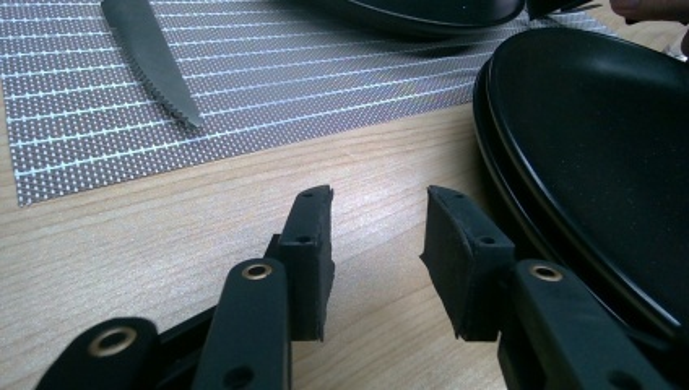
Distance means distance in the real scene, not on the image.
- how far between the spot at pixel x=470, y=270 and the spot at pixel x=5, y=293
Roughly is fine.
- Roughly 0.12m in a straight line.
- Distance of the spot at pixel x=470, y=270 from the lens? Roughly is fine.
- It's roughly 0.07m from the lens.
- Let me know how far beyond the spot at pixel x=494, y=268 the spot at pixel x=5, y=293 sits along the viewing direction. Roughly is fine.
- Estimated 0.02m.
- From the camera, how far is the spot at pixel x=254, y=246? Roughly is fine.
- Depth: 0.12m.
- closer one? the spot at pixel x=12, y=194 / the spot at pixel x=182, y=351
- The spot at pixel x=182, y=351, I think.
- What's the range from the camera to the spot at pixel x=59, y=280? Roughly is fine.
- It's 0.10m away.
